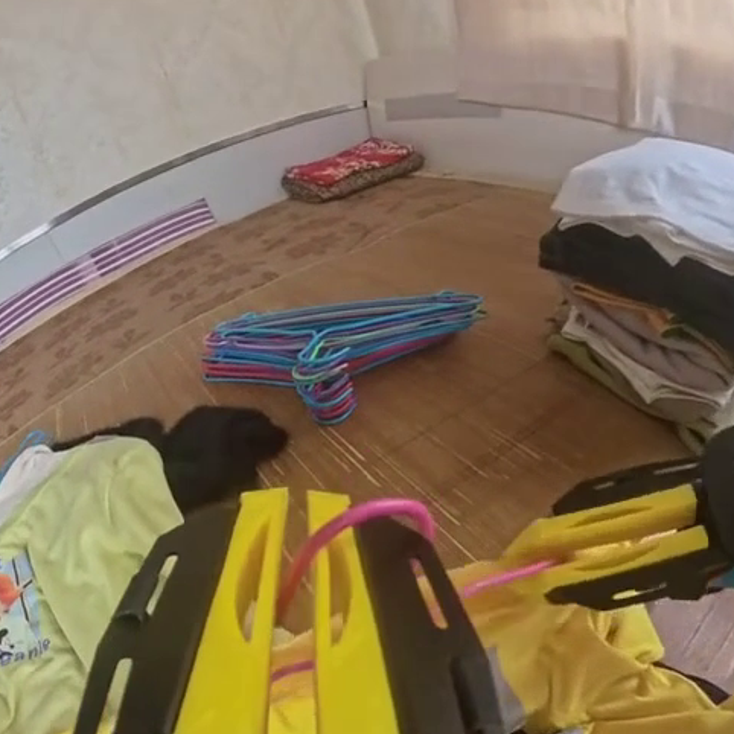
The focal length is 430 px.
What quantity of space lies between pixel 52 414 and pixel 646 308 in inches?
49.86

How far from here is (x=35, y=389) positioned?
1.10m

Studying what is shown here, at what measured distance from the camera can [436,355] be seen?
0.79 meters

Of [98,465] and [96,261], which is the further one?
[96,261]

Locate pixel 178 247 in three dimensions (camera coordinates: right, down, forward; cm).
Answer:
(-87.3, -61.5, 195.2)

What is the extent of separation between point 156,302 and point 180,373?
1.990ft

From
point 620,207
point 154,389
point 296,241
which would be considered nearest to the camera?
point 620,207

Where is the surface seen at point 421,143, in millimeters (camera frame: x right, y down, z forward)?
(304, -1178, 2174)

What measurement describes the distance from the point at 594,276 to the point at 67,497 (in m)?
0.82

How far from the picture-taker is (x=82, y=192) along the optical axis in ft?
5.47

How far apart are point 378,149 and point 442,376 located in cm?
188.8

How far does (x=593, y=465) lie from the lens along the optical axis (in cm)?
52.7

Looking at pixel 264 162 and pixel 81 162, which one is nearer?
pixel 81 162

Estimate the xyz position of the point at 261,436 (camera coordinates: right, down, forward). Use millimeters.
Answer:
(-152, 97, 602)

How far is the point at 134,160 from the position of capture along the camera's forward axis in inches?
69.71

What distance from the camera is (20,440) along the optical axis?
86.5 cm

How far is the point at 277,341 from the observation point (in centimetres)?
73.8

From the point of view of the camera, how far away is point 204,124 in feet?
6.26

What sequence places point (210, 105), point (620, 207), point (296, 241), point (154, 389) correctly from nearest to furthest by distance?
1. point (620, 207)
2. point (154, 389)
3. point (296, 241)
4. point (210, 105)

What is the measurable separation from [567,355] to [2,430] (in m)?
1.41

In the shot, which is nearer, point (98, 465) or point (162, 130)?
point (98, 465)

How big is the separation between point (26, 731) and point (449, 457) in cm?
63.7

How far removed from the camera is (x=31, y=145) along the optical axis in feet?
4.74
